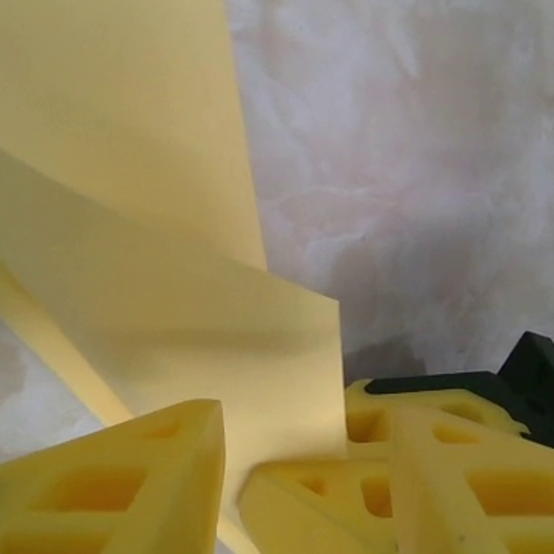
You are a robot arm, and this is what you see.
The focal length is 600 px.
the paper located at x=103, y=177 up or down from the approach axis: up
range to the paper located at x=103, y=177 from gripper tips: 0.062 m
